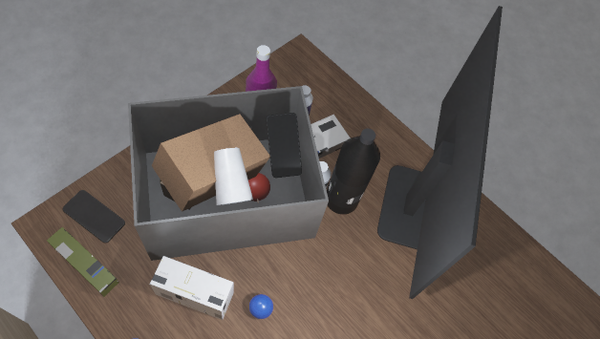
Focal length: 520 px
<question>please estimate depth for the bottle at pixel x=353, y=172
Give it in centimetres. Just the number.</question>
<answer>113.0</answer>
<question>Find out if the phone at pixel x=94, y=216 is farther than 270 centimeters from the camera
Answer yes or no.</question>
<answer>no</answer>
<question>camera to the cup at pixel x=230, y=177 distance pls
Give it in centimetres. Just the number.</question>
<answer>107.7</answer>
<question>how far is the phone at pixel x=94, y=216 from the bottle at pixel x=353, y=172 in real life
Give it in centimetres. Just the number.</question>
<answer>63.5</answer>
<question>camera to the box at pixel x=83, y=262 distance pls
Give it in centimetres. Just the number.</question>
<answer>115.7</answer>
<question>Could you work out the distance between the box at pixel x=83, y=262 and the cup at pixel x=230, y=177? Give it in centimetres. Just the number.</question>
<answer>40.6</answer>
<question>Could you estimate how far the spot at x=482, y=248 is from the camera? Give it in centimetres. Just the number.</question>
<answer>132.0</answer>
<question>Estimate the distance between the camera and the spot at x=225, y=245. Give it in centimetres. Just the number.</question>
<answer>121.7</answer>
